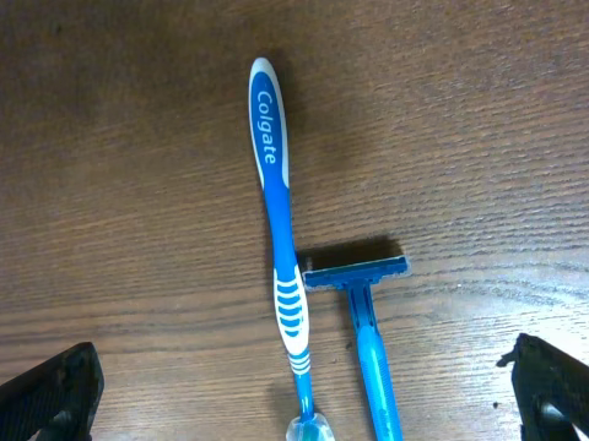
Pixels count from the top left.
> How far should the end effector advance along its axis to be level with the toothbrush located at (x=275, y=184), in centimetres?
7
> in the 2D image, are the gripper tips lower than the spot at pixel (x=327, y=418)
no
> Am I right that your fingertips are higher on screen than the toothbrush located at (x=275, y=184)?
no
